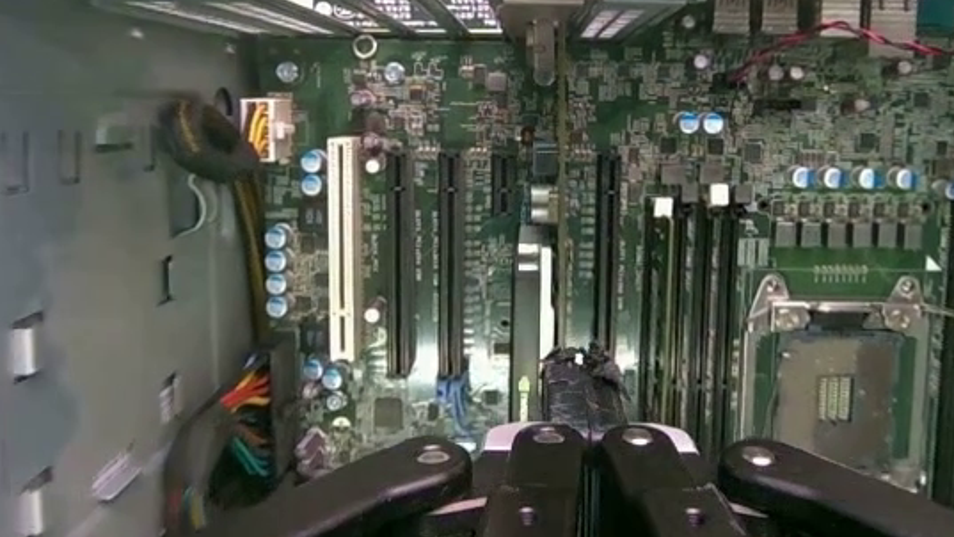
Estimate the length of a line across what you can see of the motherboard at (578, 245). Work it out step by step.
Physical size: about 27.2 cm
Edge pixels: (268, 244), (952, 247)
Apparent size = sqrt((952 - 268)^2 + (247 - 244)^2) = 684 px
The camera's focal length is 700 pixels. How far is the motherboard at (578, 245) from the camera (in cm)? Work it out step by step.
Depth = focal length * physical size / apparent size = 700 * 27.2 / 684 = 27.8 cm
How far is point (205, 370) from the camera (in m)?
0.244
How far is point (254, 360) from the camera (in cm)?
25.7
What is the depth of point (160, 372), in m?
0.217
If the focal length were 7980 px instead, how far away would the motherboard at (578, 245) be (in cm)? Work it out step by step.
Depth = focal length * physical size / apparent size = 7980 * 27.2 / 684 = 317.3 cm
